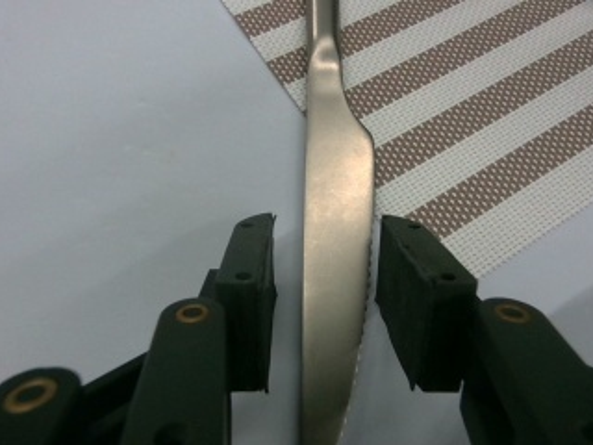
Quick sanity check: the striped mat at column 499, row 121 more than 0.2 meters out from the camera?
No.

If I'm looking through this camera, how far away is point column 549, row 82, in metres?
~0.136 meters.

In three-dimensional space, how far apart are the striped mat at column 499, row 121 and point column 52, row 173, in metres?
~0.142 meters.

